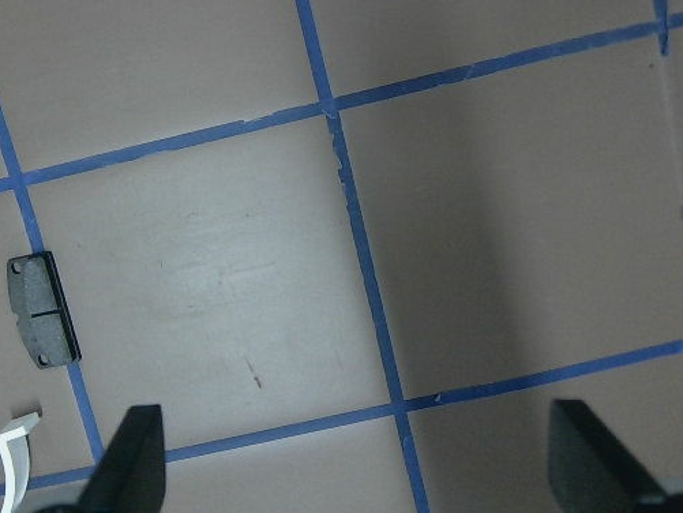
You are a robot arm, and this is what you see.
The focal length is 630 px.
[INFO] the blue tape cross near [32, 227] left/right of gripper: left
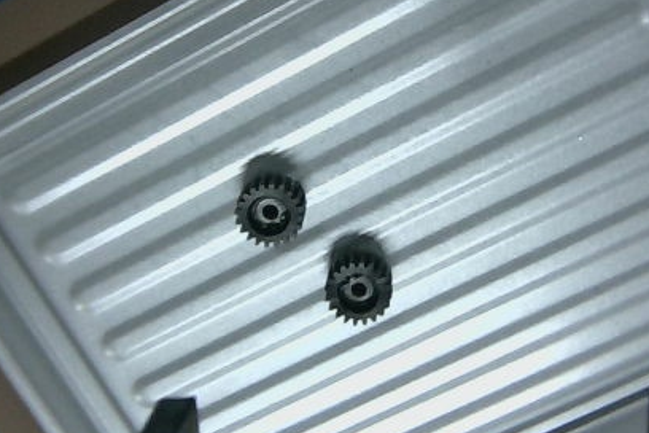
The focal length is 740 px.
[INFO] the ribbed metal tray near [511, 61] left/right of gripper: right
